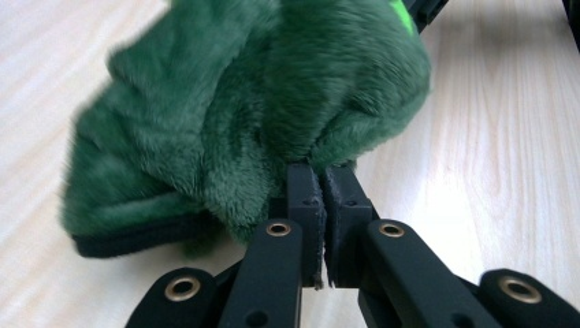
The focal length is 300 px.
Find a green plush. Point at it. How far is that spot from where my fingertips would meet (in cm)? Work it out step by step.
Where the fingertips would meet: at (315, 183), depth: about 11.4 cm
Green plush: at (260, 85), depth: about 9.6 cm
Forward = object depth - fingertip depth = 9.6 - 11.4 = -1.8 cm
Right of the fingertips: about -1.9 cm
Down from the fingertips: about -3.3 cm
Total distance = sqrt(forward^2 + right^2 + down^2) = sqrt((-1.8)^2 + (-1.9)^2 + (-3.3)^2) = 4.2 cm
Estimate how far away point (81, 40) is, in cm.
22.4
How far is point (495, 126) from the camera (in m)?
0.187
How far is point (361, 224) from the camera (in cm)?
7.8
